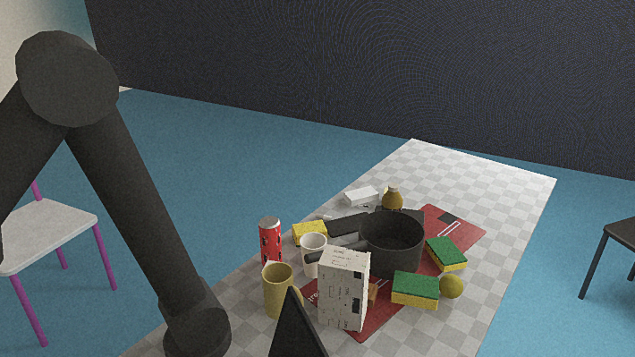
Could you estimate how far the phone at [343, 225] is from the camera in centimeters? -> 121
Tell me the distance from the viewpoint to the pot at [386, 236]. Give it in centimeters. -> 115
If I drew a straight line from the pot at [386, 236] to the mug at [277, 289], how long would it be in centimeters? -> 40
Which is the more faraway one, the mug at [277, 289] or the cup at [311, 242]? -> cup
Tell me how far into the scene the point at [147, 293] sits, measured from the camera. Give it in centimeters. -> 223
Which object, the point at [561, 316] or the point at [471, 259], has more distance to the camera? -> point at [561, 316]
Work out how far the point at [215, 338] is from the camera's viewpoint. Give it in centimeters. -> 82
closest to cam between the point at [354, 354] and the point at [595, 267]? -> point at [354, 354]
